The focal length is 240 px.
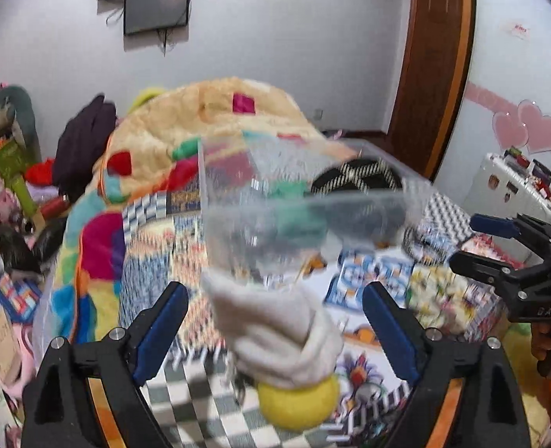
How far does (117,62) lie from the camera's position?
3.178ft

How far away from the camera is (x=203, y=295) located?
7.54 inches

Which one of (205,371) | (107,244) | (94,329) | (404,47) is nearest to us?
(205,371)

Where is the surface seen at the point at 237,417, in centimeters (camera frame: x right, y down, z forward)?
(-2.4, 12.4, 11.4)

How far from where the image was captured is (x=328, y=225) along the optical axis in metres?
0.209

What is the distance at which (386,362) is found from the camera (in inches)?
5.83

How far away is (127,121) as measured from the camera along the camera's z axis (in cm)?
66.1

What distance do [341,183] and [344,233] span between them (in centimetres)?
6.8

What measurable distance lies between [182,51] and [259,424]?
1.676 m

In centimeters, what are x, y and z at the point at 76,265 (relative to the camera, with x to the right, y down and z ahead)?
(-38.8, 8.4, 34.0)

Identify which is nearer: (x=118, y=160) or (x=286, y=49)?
(x=118, y=160)

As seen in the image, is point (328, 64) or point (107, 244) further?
point (328, 64)

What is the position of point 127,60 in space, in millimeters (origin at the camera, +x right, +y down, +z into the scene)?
(-915, -999, 995)

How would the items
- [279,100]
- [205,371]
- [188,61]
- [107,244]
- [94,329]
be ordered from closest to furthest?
[205,371], [94,329], [107,244], [279,100], [188,61]

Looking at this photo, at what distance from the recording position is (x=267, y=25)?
3.936 ft

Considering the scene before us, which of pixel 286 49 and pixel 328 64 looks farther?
pixel 328 64

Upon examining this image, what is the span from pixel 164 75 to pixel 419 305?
65.15 inches

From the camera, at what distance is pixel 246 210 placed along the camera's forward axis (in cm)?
16.9

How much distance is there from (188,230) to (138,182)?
1.406ft

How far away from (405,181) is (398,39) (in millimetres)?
2345

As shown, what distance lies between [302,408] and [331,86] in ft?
6.822

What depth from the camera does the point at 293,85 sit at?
1.598m

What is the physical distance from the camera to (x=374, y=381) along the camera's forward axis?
13.6 cm
